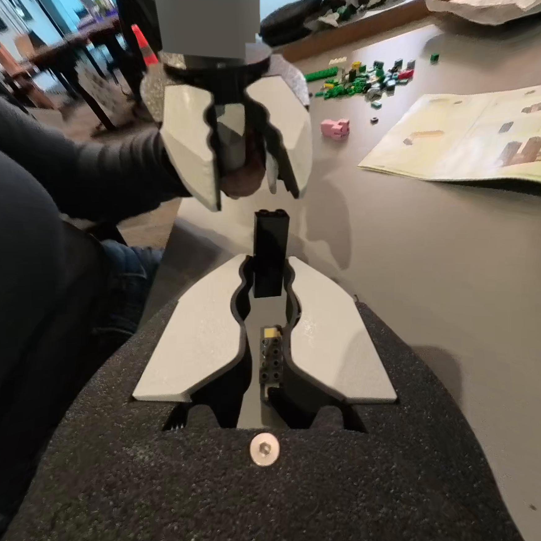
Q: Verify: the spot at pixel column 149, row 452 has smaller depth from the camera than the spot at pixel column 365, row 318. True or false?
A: True.
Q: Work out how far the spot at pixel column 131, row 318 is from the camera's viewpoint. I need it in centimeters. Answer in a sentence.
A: The camera is separated from the spot at pixel column 131, row 318 by 30.8 cm.
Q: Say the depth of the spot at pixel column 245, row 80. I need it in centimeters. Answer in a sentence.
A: From where the picture was taken, the spot at pixel column 245, row 80 is about 16.2 cm away.
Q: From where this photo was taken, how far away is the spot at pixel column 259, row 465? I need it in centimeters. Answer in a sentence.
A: The spot at pixel column 259, row 465 lies at roughly 4.7 cm from the camera.
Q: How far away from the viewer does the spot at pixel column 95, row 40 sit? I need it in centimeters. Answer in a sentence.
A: In this image, the depth of the spot at pixel column 95, row 40 is roughly 284.1 cm.
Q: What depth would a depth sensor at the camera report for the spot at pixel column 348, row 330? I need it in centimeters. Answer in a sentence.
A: From where the picture was taken, the spot at pixel column 348, row 330 is about 8.2 cm away.
